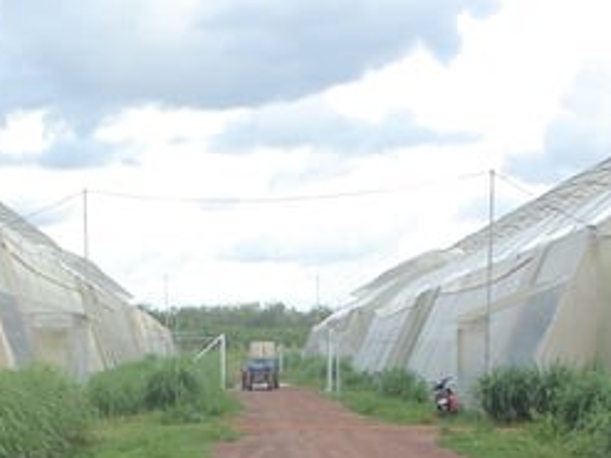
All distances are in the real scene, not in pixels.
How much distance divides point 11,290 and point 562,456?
41.1 ft

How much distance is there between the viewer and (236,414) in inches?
995

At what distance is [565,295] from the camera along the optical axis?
22.4m

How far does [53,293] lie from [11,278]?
5997mm

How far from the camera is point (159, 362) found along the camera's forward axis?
85.1ft

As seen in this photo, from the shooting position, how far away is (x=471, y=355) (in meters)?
27.0

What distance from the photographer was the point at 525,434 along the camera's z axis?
1880 cm

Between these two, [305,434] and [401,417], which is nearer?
[305,434]

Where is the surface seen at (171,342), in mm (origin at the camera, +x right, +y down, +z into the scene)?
(-7410, 6306, 61248)

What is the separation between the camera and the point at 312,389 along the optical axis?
42890 mm

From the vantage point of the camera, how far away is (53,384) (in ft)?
51.1

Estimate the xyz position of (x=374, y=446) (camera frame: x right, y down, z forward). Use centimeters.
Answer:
(107, 342, 1756)

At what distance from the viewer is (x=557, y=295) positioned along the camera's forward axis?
2289 centimetres

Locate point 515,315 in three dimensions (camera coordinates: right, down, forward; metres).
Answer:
(4.47, 1.88, 24.51)

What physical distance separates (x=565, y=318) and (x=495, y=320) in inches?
141

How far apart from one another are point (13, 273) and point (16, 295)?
4.00ft

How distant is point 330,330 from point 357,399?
28.6 metres

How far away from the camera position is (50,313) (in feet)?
87.2

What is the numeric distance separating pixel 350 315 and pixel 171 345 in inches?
449
